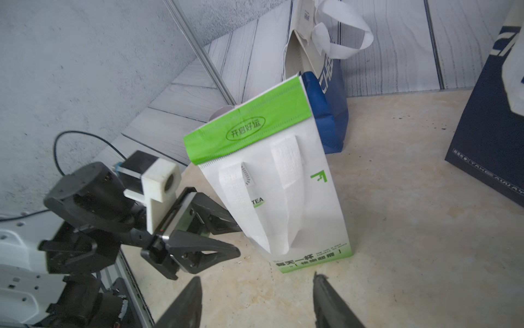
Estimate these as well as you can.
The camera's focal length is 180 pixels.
- If the white handle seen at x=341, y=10 were shoved to the left across the picture, would it head toward the middle or the edge?
= the middle
- With the camera held level facing north, which way from centre lies the white handle, west or east?
= east
